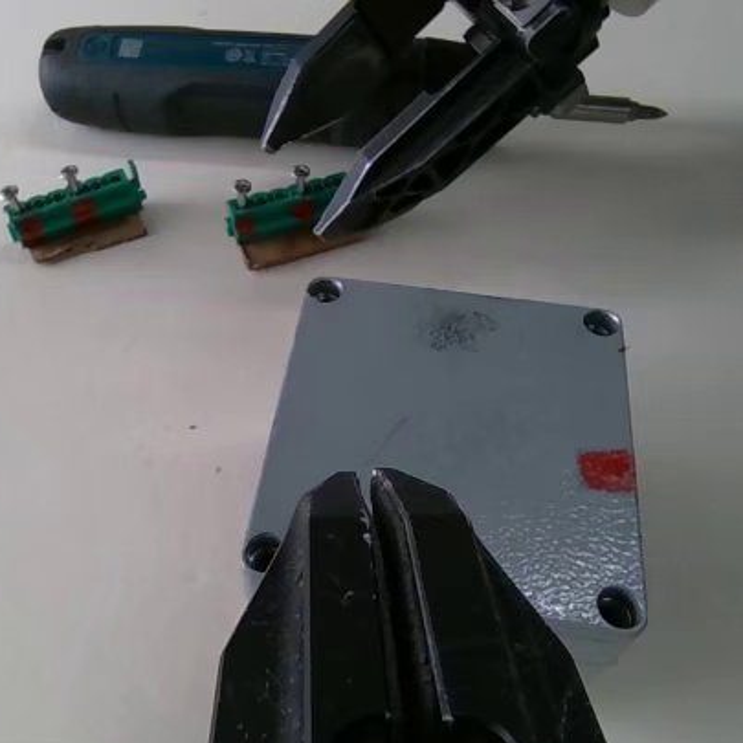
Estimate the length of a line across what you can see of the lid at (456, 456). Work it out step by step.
True size: about 7.2 cm
Edges: (275, 414), (636, 498)
Apparent size = sqrt((636 - 275)^2 + (498 - 414)^2) = 371 px
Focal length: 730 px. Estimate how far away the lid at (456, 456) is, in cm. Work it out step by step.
Distance from the camera = focal length * true size / apparent size = 730 * 7.2 / 371 = 14.2 cm
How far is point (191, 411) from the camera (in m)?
0.219
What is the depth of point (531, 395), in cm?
15.0
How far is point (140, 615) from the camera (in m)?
0.183
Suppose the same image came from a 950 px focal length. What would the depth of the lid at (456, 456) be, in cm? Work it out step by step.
Distance from the camera = focal length * true size / apparent size = 950 * 7.2 / 371 = 18.4 cm
